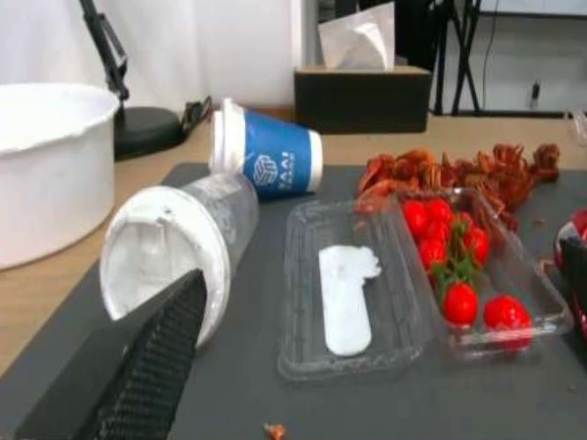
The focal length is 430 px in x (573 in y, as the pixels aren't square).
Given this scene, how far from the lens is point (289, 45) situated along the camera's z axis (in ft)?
2.505

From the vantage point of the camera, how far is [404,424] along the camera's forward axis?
259mm

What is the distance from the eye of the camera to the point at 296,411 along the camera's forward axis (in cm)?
27.4

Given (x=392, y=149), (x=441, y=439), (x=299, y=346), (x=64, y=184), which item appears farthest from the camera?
(x=392, y=149)

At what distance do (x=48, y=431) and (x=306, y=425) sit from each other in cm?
20.9

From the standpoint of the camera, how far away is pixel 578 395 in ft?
0.867

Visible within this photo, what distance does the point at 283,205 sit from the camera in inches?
19.98

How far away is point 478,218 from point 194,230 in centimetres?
29.9

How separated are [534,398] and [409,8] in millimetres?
2481

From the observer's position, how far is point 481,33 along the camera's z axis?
2491mm

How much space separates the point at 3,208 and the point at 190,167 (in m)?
0.249

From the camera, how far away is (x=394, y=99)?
707 mm

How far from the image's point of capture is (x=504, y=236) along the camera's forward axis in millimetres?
372

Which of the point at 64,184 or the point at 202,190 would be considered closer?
the point at 202,190

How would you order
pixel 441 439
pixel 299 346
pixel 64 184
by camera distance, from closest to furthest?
pixel 441 439 < pixel 299 346 < pixel 64 184

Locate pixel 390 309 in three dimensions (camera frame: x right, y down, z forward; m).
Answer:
(0.078, 0.054, 0.339)

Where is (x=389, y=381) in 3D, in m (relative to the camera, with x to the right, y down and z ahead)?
(0.066, 0.083, 0.288)

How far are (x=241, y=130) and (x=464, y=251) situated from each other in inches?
10.08

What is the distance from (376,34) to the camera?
70.7cm

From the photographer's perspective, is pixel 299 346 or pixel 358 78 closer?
pixel 299 346

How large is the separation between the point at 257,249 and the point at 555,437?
0.284 m

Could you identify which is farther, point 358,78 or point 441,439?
point 358,78

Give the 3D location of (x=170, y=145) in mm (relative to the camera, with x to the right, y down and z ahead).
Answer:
(-187, -87, 692)
